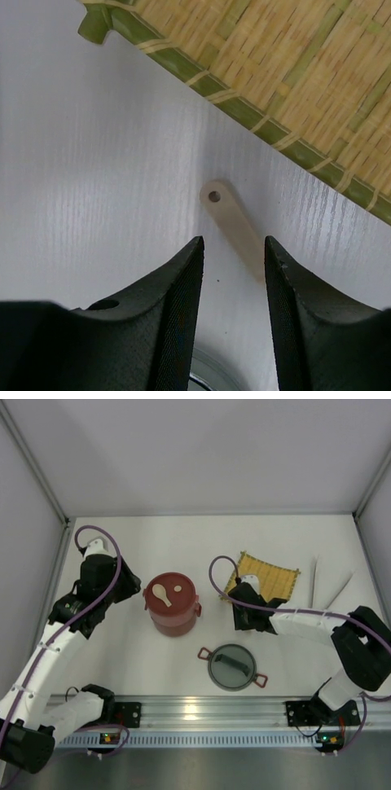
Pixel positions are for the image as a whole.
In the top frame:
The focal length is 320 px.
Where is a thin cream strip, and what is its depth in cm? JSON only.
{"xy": [224, 208], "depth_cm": 15.9}
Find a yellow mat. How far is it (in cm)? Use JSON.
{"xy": [354, 97], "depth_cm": 13.9}
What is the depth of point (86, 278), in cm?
17.5
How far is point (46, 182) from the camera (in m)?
0.162
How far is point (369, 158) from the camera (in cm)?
14.3
